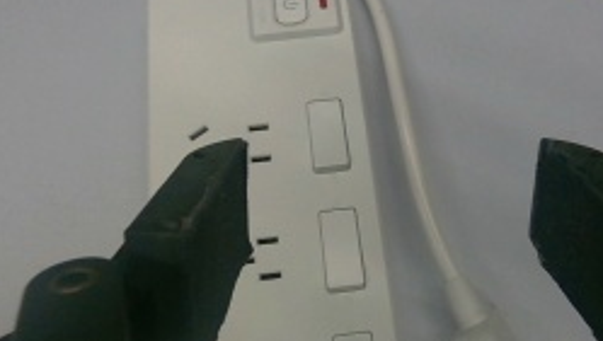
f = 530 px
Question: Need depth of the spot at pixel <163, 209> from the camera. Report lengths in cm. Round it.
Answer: ~8 cm

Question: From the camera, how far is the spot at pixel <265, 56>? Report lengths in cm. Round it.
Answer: ~21 cm

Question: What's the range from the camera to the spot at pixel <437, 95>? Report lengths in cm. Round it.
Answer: ~23 cm

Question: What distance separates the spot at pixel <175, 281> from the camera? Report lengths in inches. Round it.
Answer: ~3 in

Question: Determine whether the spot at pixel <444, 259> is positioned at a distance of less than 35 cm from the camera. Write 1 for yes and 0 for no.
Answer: 1

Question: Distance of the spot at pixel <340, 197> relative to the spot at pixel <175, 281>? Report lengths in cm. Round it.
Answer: ~13 cm

